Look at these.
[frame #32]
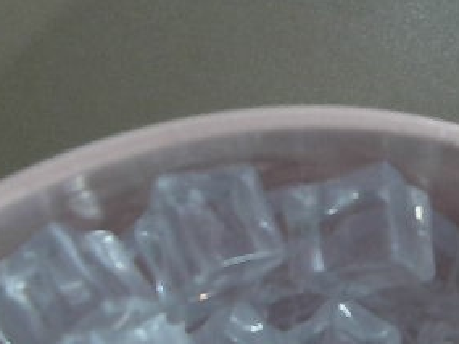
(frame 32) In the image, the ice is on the right.
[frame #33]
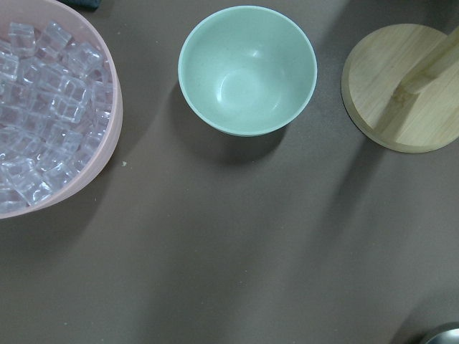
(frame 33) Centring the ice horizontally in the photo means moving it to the right.
